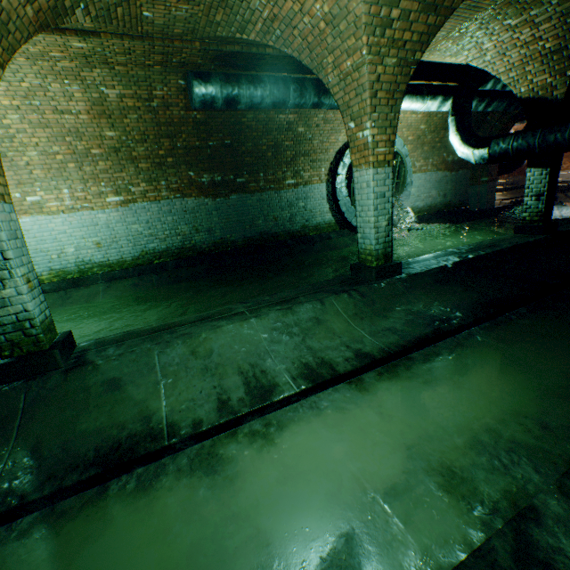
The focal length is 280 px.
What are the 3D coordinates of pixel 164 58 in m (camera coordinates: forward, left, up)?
(5.28, 2.24, 4.20)

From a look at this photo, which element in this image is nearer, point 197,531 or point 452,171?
point 197,531

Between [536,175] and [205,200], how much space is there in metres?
8.26

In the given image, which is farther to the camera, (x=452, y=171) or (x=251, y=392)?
(x=452, y=171)

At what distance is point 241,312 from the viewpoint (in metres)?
4.19

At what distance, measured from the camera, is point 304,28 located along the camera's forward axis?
13.2 feet

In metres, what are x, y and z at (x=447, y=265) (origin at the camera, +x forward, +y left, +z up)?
(5.28, -3.01, 0.35)

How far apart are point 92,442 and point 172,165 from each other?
6935mm

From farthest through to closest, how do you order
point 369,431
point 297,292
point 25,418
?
point 297,292 > point 25,418 > point 369,431

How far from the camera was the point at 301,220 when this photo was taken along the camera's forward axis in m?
9.61

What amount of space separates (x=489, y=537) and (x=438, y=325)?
2.61m

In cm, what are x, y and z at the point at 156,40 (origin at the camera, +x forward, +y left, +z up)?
(482, 217, 413)

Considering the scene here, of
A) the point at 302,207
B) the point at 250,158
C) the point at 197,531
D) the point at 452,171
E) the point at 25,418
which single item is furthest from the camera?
the point at 452,171

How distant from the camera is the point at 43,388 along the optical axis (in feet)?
9.66

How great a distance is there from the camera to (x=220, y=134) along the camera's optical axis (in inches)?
301

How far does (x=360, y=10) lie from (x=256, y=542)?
5164mm

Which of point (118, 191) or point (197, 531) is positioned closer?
point (197, 531)

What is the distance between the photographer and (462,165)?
12.2 metres

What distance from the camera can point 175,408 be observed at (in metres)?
2.80

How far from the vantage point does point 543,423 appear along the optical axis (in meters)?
2.31

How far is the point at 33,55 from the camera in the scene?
15.5 feet

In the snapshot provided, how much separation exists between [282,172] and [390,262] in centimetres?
538

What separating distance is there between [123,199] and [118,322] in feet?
11.4
